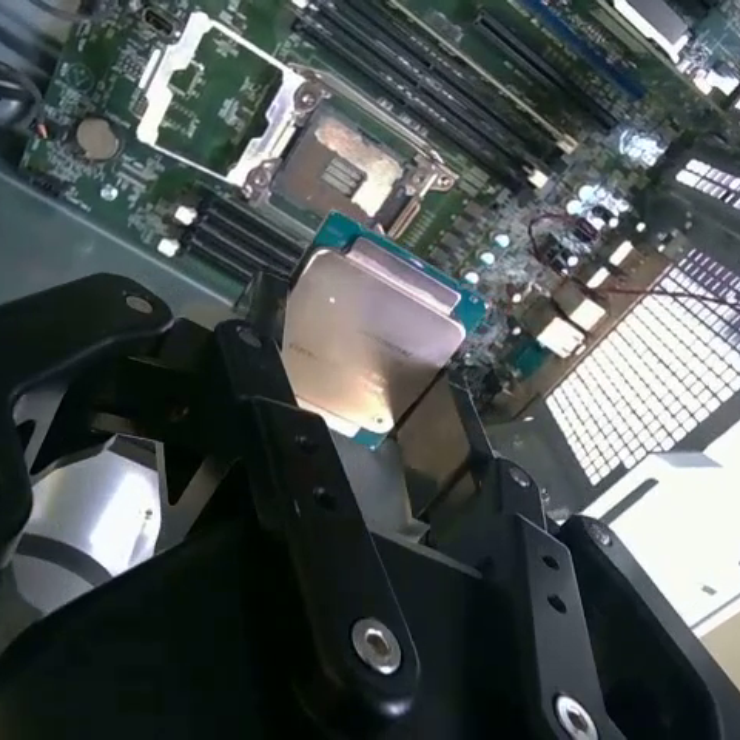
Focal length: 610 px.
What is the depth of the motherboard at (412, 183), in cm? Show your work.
Physical span ≈ 32.7 cm
Edges: (34, 183), (646, 183)
Apparent span = 646 - 34 = 612 px
Distance = focal length * physical span / apparent span = 610 * 32.7 / 612 = 32.6 cm
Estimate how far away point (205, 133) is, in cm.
31.0
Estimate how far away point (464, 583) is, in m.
0.086
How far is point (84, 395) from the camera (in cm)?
9.7
